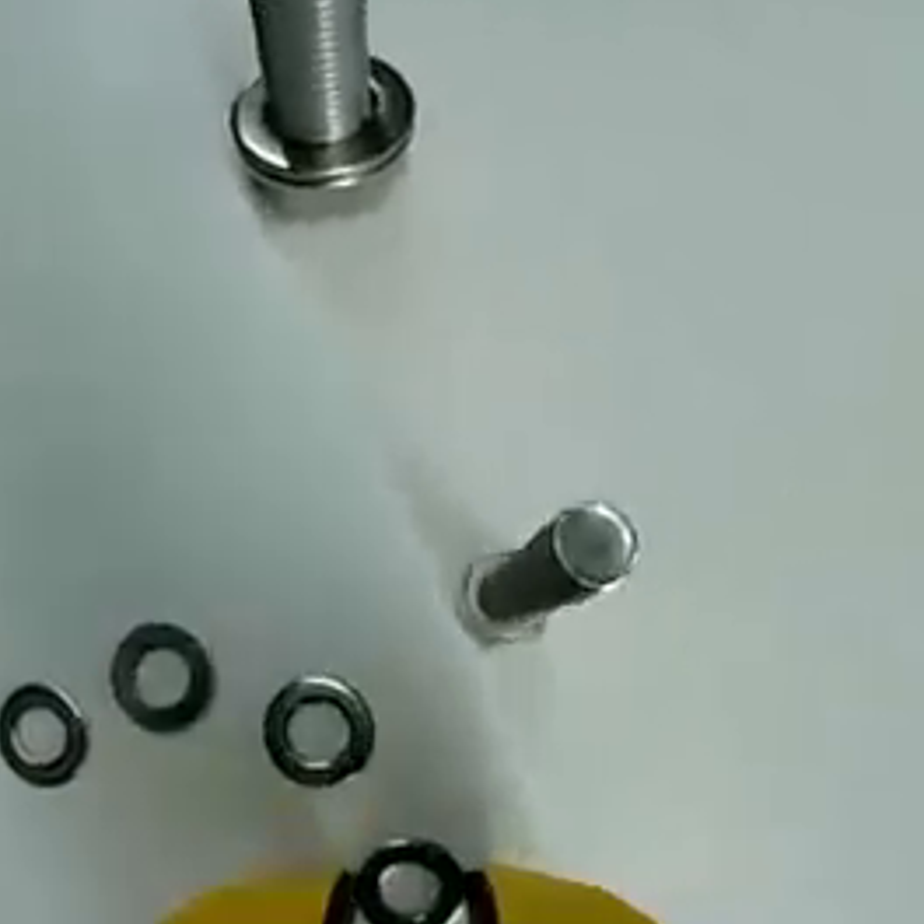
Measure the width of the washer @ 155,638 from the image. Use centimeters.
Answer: 1.9 centimeters.
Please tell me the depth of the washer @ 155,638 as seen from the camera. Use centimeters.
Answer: 12.6 centimeters.
